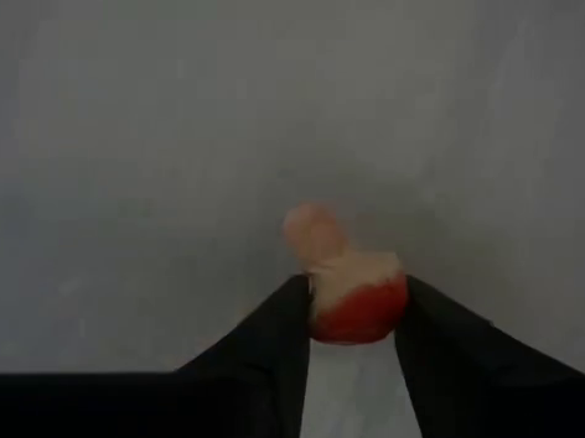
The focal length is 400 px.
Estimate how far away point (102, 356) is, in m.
0.13
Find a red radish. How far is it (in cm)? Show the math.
Location: (358, 282)
Endpoints: (311, 280), (397, 257)
Span in the image = √((397 − 311)² + (280 − 257)²) = 89 px
True span ≈ 2.2 cm
Distance from the camera = focal length × true span / span in the image = 400 × 2.2 / 89 = 9.9 cm
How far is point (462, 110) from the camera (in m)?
0.13
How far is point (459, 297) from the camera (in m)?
0.14
